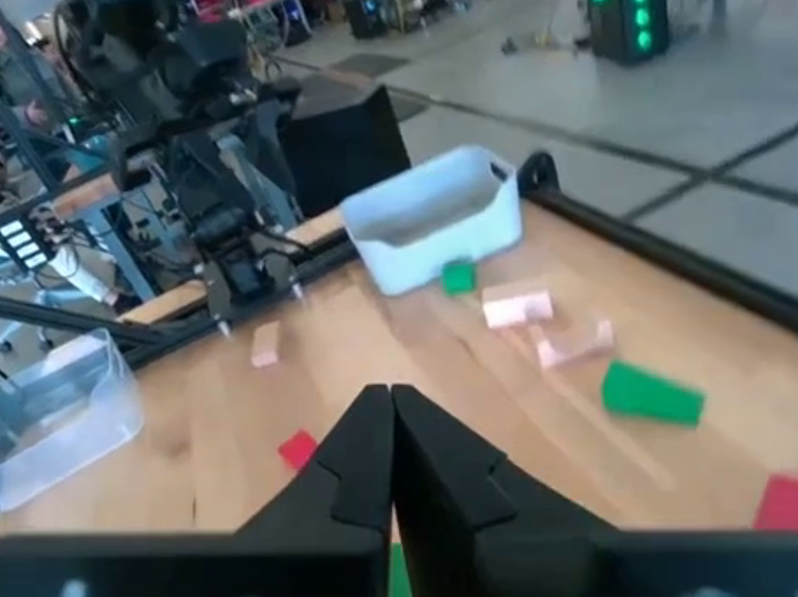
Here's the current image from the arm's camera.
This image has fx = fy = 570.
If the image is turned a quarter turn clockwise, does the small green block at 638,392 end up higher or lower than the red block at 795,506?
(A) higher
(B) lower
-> A
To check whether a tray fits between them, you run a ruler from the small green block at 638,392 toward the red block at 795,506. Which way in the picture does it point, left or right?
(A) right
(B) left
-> A
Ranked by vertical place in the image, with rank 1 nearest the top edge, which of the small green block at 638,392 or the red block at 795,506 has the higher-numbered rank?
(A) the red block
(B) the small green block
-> A
